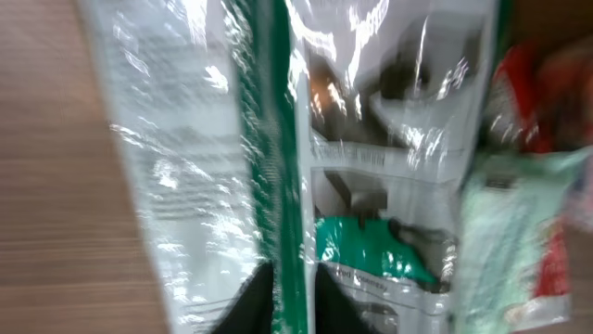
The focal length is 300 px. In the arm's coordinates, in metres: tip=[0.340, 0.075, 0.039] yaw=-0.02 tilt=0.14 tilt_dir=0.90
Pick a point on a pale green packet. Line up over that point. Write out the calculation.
Pale green packet: pixel (517, 186)
Going straight down, the gripper lands at: (288, 234)
Offset right in the image ≈ 0.083 m
Offset up in the image ≈ 0.023 m
Image right, in the arm's axes = (cos(yaw), sin(yaw)) = (cos(-0.02), sin(-0.02)) = (1.000, -0.020)
Image up, in the arm's axes = (-sin(yaw), cos(yaw)) = (0.020, 1.000)
Move = offset right × image right + offset up × image up = 0.083 × (1.000, -0.020) + 0.023 × (0.020, 1.000) = (0.083, 0.021) m
New position = tip + move = (0.340, 0.075) + (0.083, 0.021) = (0.423, 0.096) m
Distance to move = √(0.083² + 0.021²) = 0.086 m
Lined up before moving (within 0.02 m)? 0.086 ≥ 0.02, so no
